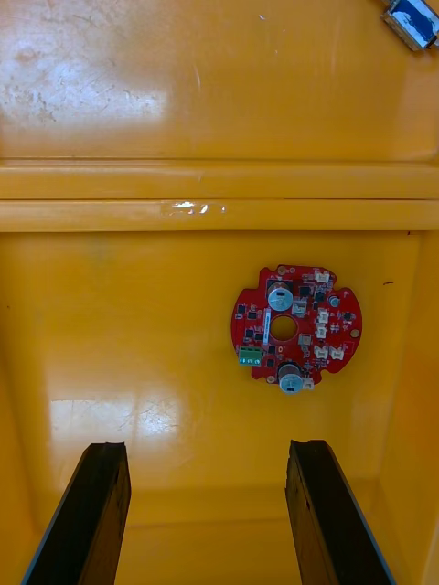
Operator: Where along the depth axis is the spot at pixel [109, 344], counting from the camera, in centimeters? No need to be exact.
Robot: 26
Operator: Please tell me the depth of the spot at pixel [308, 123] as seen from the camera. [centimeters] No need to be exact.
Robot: 23
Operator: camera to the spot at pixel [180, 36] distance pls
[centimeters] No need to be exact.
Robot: 21
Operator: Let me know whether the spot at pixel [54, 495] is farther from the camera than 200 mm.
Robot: yes
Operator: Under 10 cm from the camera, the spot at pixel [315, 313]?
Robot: no
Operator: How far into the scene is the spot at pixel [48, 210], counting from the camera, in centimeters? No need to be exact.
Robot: 17
